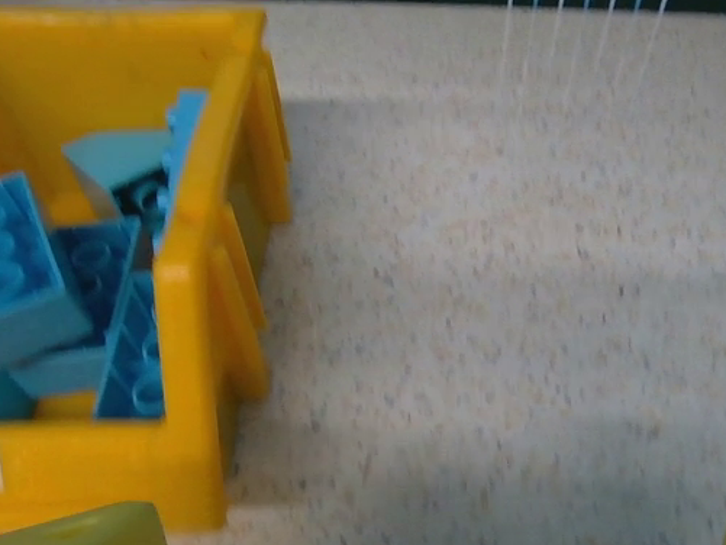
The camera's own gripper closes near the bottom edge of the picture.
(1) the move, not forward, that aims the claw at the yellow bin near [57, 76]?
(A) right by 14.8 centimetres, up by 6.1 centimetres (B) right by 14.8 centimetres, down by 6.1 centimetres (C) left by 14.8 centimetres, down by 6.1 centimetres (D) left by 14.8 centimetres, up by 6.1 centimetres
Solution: D
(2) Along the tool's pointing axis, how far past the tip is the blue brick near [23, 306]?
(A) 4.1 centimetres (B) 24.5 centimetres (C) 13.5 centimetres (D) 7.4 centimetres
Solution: D
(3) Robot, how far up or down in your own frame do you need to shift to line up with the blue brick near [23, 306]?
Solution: Up by 0.6 centimetres.
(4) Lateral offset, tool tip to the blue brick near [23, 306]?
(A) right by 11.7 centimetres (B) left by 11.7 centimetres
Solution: B
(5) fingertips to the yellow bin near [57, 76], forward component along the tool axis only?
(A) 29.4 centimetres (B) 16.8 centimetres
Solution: B
